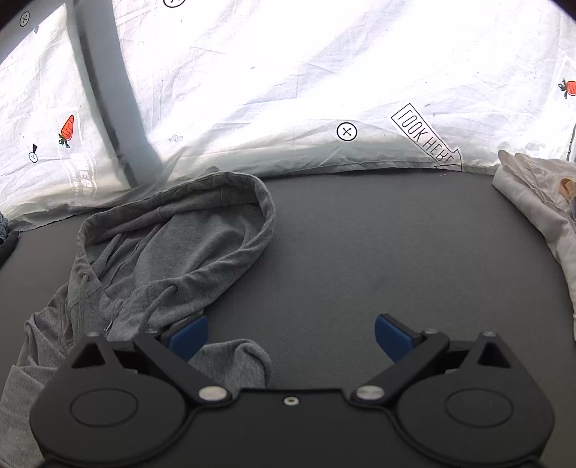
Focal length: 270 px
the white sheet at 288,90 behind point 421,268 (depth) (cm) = 6.4
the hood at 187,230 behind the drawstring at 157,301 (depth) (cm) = 9.7
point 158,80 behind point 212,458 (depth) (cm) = 21.6
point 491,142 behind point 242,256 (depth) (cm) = 9.4
